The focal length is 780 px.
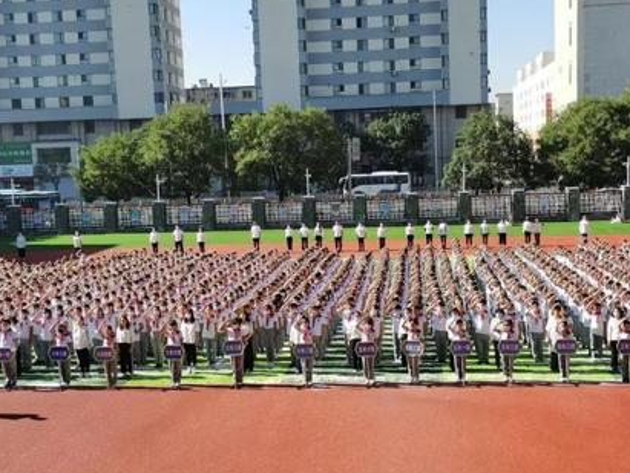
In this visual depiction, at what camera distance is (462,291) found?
879 inches

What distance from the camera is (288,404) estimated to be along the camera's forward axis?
14521 mm

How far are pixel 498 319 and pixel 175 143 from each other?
4867cm

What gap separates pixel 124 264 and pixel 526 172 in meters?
39.4

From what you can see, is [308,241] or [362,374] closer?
[362,374]

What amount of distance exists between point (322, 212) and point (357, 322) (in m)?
33.2

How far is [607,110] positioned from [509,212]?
11744mm

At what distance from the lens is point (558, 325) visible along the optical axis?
15229mm

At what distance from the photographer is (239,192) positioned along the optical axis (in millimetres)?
69493

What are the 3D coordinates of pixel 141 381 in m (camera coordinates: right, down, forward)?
(-3.68, 3.09, 16.72)

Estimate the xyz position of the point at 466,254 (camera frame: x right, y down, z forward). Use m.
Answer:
(6.42, 0.78, 33.02)

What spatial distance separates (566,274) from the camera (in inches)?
855

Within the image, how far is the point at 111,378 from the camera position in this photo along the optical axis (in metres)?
16.3

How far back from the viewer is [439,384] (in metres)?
15.4

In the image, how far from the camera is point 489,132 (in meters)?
59.3

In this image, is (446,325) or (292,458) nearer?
(292,458)

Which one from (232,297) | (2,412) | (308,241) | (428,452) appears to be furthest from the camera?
(308,241)

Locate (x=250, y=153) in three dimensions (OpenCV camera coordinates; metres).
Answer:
(-5.09, -6.55, 62.15)

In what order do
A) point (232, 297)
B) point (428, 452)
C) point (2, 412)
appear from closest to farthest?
1. point (428, 452)
2. point (2, 412)
3. point (232, 297)

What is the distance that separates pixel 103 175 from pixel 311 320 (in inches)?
1986

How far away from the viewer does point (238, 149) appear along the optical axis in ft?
212

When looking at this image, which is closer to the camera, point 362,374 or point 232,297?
point 362,374

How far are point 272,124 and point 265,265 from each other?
37281 mm
